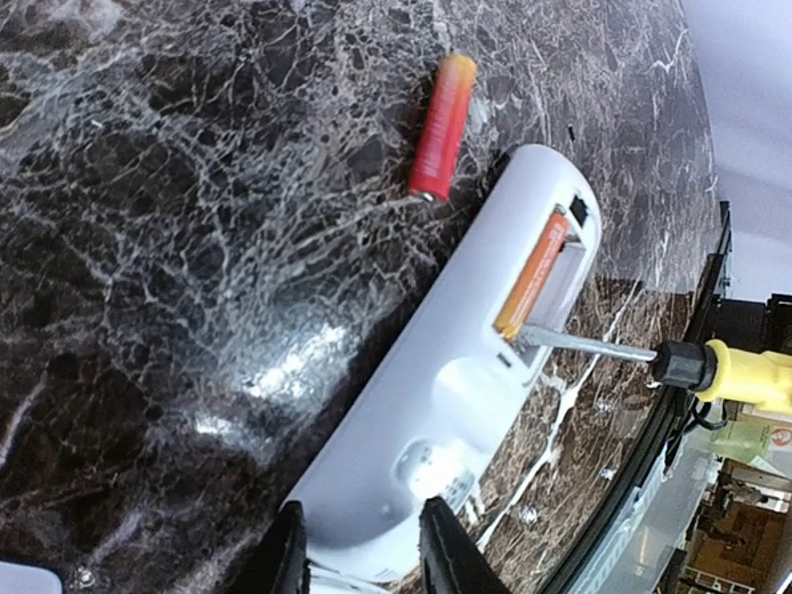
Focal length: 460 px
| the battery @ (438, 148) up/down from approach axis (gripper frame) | 70mm up |
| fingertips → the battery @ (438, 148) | 93mm |
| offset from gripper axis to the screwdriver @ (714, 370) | 103mm right, 20mm up |
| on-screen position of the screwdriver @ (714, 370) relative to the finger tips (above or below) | above |
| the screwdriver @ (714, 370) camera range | 103mm |
